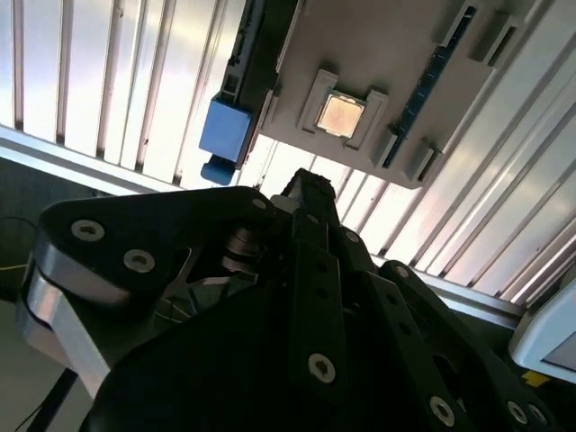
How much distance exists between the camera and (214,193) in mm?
110

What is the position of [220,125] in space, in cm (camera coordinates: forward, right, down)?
(17.4, -3.2, -4.3)

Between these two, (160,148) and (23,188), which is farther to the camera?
(23,188)

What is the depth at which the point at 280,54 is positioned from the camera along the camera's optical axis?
0.161m

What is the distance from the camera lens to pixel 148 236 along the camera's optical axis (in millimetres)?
82

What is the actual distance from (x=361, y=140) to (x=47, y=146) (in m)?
0.309

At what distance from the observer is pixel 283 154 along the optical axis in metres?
0.349

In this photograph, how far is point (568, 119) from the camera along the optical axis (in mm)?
320

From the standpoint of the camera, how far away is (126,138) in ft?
1.148

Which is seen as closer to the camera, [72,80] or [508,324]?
[72,80]

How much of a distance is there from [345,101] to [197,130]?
142mm

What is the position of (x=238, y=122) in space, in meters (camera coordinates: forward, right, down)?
(0.173, -0.023, -0.044)

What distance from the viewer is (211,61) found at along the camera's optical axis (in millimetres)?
309

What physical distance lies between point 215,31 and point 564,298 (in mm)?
437

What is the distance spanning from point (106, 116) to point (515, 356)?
0.526 m

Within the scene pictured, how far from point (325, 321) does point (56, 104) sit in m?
0.364

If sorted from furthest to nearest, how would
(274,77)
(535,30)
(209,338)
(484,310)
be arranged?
(484,310), (535,30), (274,77), (209,338)

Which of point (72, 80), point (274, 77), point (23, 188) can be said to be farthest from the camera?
point (23, 188)

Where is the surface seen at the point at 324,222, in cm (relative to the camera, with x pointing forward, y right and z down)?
(13.0, 1.4, 0.3)

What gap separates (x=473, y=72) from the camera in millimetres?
296

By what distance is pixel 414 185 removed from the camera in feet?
1.152

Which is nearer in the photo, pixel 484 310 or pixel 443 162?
pixel 443 162

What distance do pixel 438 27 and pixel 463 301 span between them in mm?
315
